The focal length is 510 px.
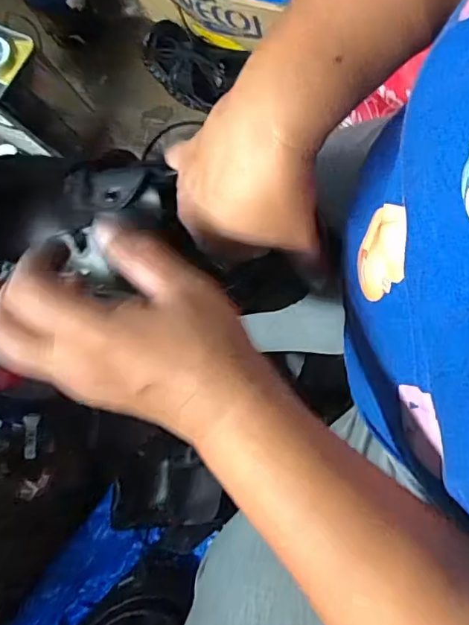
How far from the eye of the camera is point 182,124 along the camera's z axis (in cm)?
86.9

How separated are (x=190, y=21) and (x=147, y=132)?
19.5 cm

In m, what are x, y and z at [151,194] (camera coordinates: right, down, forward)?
(-0.053, -0.085, 0.354)

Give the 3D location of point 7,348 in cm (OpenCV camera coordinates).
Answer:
(-9.8, 1.2, 26.1)

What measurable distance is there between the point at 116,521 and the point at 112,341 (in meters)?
0.540

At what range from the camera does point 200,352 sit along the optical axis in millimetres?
248

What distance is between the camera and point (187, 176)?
0.295 metres

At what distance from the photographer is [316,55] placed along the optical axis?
227 millimetres

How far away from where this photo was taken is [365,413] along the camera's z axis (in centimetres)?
38.4

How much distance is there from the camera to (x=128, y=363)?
24.6 centimetres

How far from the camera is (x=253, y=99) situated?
9.46 inches

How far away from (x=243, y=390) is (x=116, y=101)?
77.3 centimetres

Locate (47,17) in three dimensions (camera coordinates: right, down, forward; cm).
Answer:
(-29.4, -48.4, 82.7)

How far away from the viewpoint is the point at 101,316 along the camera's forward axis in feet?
0.795

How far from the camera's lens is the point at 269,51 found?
239 millimetres

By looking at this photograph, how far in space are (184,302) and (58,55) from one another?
0.838 m
